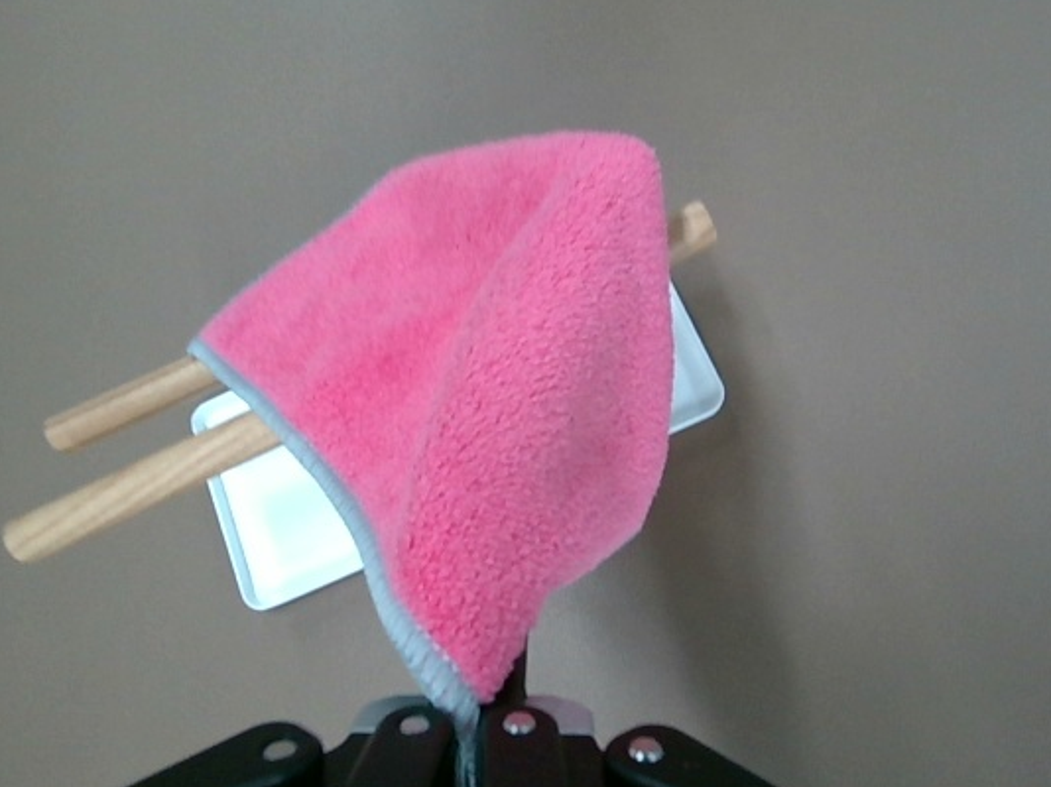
1. Quick one: is the small bright pink fleecy towel under 4 centimetres wide?
no
2. What is the depth value of the small bright pink fleecy towel, in cm?
15.5 centimetres
